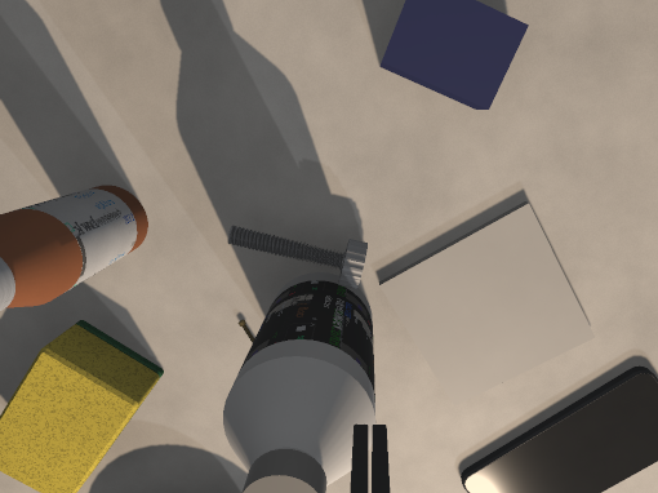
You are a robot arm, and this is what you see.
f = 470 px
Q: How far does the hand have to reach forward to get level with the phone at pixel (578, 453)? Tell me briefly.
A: Still 183mm.
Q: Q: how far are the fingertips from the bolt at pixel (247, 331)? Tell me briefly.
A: It's 208mm.
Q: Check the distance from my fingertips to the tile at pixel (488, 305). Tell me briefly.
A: It's 200mm.
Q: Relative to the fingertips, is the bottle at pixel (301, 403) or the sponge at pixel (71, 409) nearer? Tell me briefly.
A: It's the bottle that's closer.
